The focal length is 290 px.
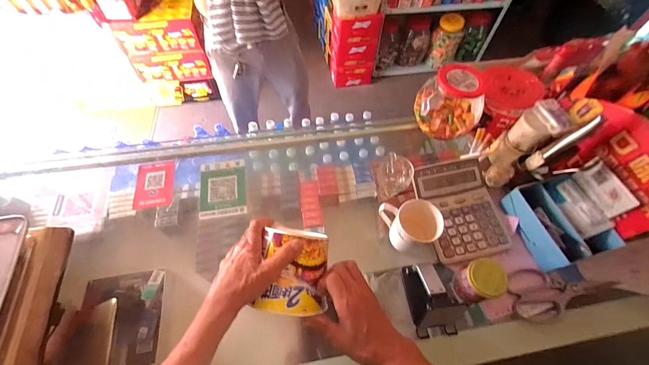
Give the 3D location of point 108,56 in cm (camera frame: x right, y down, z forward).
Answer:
(-120.9, -70.3, 162.2)

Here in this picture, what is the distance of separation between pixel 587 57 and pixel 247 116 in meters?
1.15

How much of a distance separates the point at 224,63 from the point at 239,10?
22.1cm

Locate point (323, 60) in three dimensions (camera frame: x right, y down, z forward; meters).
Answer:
(-0.007, -0.904, 2.149)

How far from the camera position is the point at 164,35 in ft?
5.16

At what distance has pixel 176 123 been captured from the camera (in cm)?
197.0

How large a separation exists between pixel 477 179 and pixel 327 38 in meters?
1.80

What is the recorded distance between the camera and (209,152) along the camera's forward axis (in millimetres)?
700

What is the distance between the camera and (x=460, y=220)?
582 mm

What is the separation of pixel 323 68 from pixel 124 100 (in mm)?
1326

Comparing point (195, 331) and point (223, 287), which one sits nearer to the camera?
point (195, 331)

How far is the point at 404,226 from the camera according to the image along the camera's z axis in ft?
1.91

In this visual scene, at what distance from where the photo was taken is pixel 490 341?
22.41 inches

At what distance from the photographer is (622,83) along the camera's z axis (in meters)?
0.50

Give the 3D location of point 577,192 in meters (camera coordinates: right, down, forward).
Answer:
(0.476, 0.019, 0.545)

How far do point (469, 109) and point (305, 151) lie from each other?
0.56 m

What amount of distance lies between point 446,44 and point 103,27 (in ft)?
6.57

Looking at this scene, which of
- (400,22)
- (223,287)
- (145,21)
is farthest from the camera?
(400,22)

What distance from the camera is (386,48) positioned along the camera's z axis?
6.280ft

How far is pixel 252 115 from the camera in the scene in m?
1.34

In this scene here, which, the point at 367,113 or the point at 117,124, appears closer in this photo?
the point at 367,113

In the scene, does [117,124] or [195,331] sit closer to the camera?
[195,331]

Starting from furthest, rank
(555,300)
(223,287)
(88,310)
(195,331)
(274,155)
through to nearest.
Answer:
(274,155) → (88,310) → (555,300) → (223,287) → (195,331)
